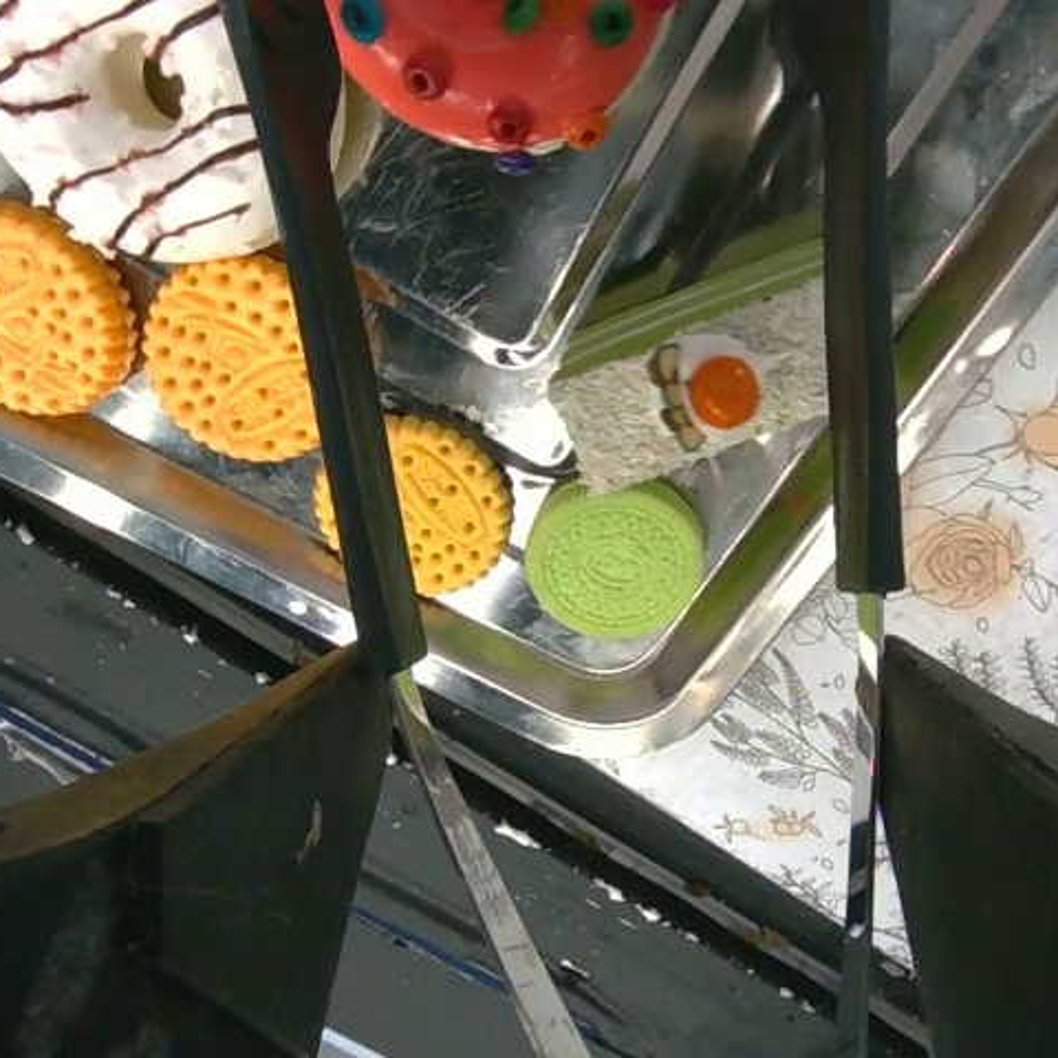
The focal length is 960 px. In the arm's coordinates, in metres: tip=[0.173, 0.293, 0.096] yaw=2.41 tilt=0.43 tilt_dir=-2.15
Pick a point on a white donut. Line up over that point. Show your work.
White donut: at (150, 177)
Going straight down, the gripper lands at: (655, 450)
Gap right in the image ~ -0.093 m
Gap up in the image ~ 0.066 m
Image right, in the arm's axes = (cos(yaw), sin(yaw)) = (cos(2.41), sin(2.41)) = (-0.744, 0.668)
Image up, in the arm's axes = (-sin(yaw), cos(yaw)) = (-0.668, -0.744)
Move = gap right * image right + gap up * image up = -0.093 * (-0.744, 0.668) + 0.066 * (-0.668, -0.744) = (0.025, -0.111) m
Goal = tip + move = (0.173, 0.293) + (0.025, -0.111) = (0.198, 0.182) m
Distance to move = sqrt(0.025**2 + (-0.111)**2) = 0.114 m
Lined up before the move (within 0.02 m)? 0.114 >= 0.02, so no
